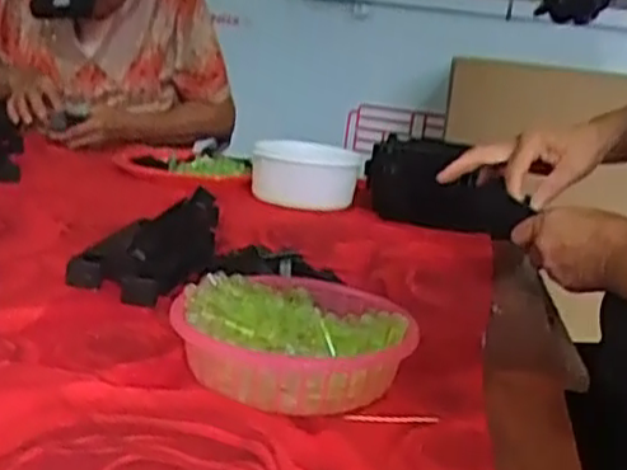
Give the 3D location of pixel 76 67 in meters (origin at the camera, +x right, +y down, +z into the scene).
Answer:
(-0.380, -0.269, 1.367)

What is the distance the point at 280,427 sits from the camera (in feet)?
1.726

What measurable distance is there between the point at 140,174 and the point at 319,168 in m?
0.242

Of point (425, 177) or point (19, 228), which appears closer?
point (19, 228)

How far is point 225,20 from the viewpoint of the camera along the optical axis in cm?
207.3

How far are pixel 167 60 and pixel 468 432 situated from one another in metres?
0.991

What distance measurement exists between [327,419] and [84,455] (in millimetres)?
156

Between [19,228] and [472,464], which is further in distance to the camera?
[19,228]

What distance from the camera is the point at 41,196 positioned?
994 millimetres

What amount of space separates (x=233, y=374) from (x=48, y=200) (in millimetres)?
535

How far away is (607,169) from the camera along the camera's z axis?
0.883 meters

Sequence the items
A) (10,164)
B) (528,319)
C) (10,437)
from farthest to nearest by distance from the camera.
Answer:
(10,164)
(528,319)
(10,437)

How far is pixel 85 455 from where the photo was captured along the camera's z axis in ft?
1.542

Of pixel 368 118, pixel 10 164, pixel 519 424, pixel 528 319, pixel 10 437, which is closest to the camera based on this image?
pixel 10 437

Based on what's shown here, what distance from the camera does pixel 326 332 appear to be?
0.574 m

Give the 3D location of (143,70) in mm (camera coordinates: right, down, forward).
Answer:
(-269, -260, 1344)

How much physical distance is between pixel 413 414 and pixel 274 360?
10.6 centimetres

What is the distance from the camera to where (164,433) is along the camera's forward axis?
1.664ft

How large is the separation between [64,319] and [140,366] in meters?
0.107

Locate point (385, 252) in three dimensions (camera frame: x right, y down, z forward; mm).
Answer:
(82, 20, 969)

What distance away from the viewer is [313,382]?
1.746ft

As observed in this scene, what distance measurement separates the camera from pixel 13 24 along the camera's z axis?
4.436 feet

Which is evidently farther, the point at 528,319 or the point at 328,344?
the point at 528,319
